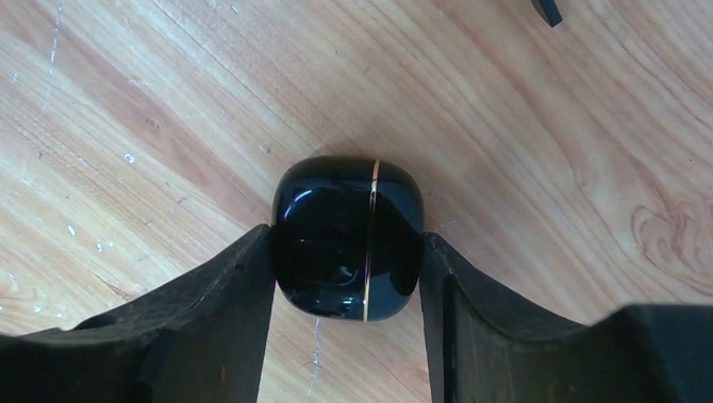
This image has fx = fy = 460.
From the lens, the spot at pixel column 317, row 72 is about 13 centimetres away.
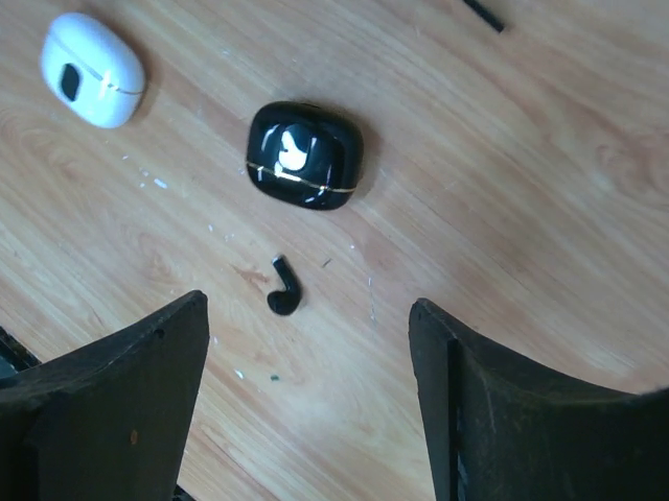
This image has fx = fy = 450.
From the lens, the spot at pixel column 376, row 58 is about 19 centimetres away.
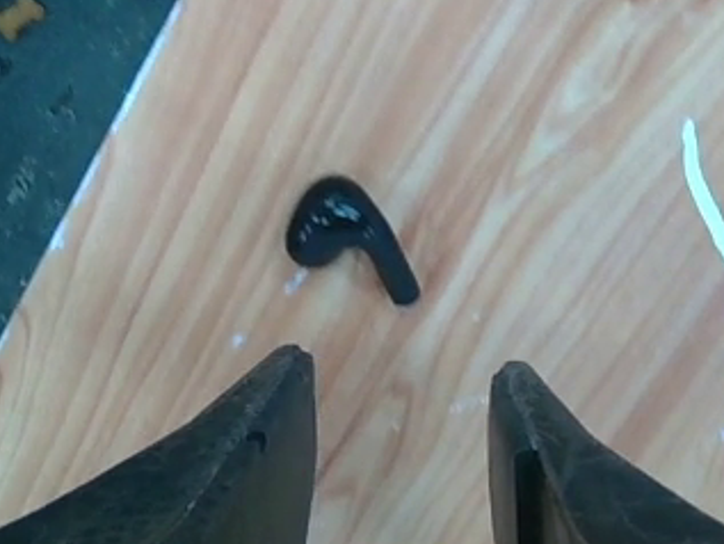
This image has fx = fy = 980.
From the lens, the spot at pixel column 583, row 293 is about 20 centimetres away.
